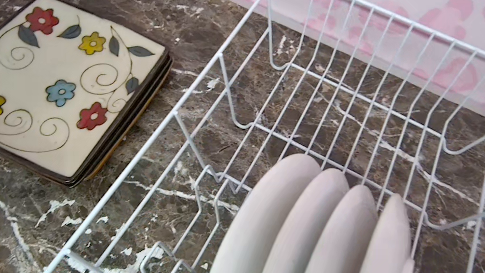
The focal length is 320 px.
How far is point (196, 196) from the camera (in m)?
0.394
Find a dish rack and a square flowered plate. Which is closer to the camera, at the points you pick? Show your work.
Dish rack: pixel (362, 90), depth ≈ 48.7 cm
Square flowered plate: pixel (53, 88), depth ≈ 40.7 cm
Depths: 40.7 < 48.7
Answer: square flowered plate
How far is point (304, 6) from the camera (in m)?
0.535
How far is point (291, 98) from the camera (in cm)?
46.8
